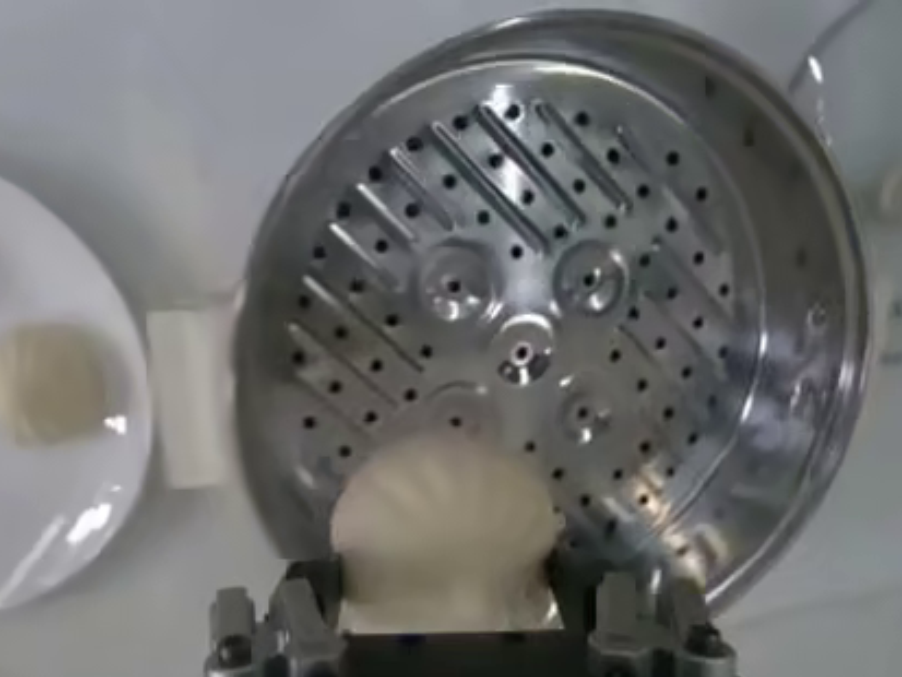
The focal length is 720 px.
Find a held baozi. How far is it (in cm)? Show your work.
Pixel: (442, 525)
Opposite edges: (330, 531), (560, 531)
Size in the image = 560 - 330 = 230 px
Actual size ~ 7.7 cm
Distance from the camera = focal length * actual size / size in the image = 720 * 7.7 / 230 = 24.1 cm
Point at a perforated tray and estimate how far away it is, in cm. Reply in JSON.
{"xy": [603, 372], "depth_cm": 39.4}
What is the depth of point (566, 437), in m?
0.401
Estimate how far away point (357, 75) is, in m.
0.471
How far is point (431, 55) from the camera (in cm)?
26.7
